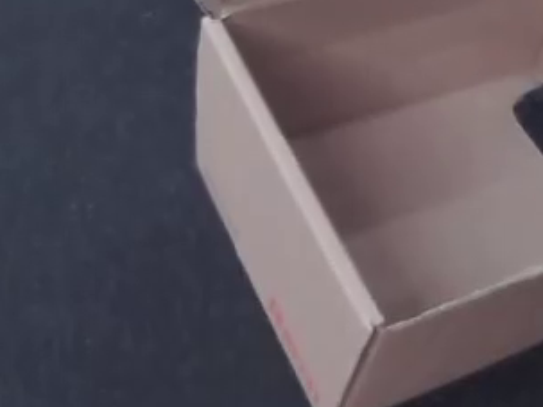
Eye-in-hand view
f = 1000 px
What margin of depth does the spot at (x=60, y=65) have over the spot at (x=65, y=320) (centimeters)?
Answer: 6.3 centimeters
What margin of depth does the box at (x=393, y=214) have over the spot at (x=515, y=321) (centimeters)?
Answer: 7.2 centimeters
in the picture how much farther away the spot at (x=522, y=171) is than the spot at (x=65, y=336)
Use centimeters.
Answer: 6.1 centimeters
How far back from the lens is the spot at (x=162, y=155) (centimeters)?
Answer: 40.6 centimeters
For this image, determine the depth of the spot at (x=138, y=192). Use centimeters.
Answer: 39.6 centimeters
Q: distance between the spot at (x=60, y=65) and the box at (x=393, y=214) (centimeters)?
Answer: 15.9 centimeters
